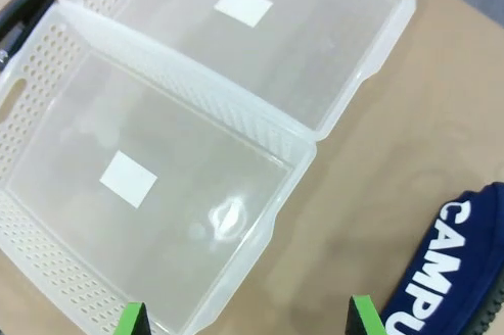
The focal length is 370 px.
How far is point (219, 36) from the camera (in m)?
0.340
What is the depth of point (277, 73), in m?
0.328
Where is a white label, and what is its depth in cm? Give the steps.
Pixel: (125, 177)
Edges: (117, 194), (138, 164)
Size in pixels = sqrt((138 - 117)^2 + (194 - 164)^2) = 37 px
Physical size ≈ 3.5 cm
Distance from the camera = focal length * physical size / size in pixels = 370 * 3.5 / 37 = 35.0 cm
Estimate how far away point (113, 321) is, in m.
0.288
